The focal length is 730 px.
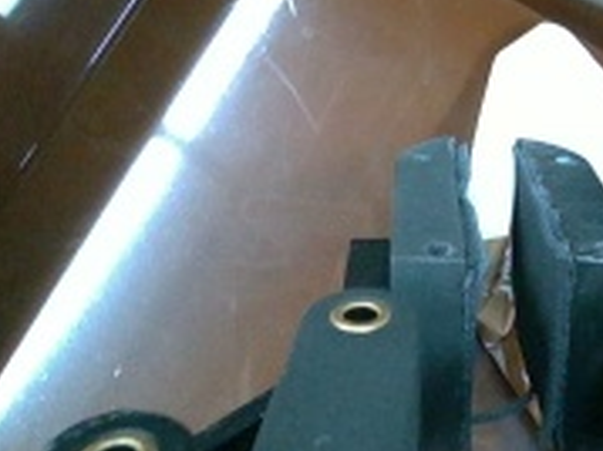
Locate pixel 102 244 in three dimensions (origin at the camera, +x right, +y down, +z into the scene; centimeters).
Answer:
(-2.9, 0.2, 11.8)

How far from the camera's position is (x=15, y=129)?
4.32 inches

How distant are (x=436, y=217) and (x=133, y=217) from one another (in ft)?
0.181

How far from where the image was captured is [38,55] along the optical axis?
10.3cm

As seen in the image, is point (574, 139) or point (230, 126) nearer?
point (574, 139)

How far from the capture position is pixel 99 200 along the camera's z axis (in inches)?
4.66

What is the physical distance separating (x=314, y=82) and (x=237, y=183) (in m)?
0.020

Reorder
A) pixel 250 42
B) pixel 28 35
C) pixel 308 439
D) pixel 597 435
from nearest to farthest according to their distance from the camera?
pixel 308 439, pixel 597 435, pixel 28 35, pixel 250 42

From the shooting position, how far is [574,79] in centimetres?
9.9

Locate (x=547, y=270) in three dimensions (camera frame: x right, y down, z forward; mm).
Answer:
(27, 5, 78)

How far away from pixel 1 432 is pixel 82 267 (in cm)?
2.6

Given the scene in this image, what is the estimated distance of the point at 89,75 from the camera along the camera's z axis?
4.68 inches

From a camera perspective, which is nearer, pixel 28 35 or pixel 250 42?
pixel 28 35

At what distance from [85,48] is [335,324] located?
0.221 feet

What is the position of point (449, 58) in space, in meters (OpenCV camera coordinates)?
(0.024, -0.027, 0.117)

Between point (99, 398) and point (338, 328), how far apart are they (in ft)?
0.197

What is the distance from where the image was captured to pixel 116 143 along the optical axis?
11.9cm

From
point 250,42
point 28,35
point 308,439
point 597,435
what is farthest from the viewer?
point 250,42

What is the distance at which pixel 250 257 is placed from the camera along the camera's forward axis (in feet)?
0.383

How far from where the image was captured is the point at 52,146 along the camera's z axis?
0.119m

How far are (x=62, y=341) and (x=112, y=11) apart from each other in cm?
5.0

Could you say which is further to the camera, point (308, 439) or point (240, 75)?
point (240, 75)

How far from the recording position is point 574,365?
0.074 metres
